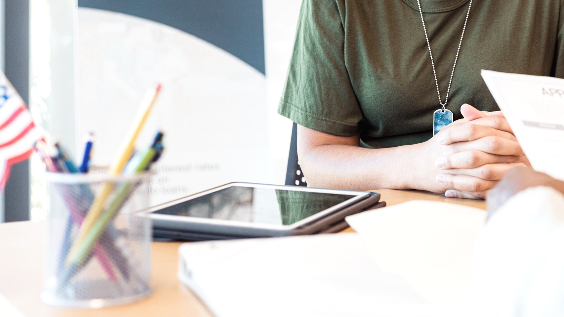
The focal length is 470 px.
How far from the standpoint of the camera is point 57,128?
5.74 ft

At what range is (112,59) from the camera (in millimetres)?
1746

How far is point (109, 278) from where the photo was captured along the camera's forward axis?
11.1 inches

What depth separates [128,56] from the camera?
70.2 inches

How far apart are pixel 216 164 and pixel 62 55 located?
2.30 feet

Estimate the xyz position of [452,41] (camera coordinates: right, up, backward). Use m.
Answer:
(0.33, 0.23, -0.92)

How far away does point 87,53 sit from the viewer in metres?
1.70

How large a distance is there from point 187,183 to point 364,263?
5.32 feet

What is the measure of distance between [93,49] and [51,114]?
285 mm

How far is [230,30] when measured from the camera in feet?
6.51

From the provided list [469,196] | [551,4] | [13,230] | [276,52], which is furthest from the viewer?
[276,52]

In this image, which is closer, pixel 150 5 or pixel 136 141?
pixel 136 141

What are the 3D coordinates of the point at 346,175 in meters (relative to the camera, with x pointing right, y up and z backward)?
(0.11, -0.03, -0.80)

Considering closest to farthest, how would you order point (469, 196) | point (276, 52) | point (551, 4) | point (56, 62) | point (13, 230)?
point (13, 230)
point (469, 196)
point (551, 4)
point (56, 62)
point (276, 52)

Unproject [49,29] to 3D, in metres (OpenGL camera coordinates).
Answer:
(-0.84, 0.47, -1.71)

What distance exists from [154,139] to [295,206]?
20 cm

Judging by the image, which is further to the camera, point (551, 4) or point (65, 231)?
point (551, 4)

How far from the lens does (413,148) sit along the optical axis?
72 centimetres

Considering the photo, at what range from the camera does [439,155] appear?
2.21ft

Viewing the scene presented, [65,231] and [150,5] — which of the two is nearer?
[65,231]

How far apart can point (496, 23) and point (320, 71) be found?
0.35 meters

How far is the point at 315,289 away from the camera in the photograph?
28 centimetres

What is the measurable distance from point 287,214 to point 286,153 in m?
1.69
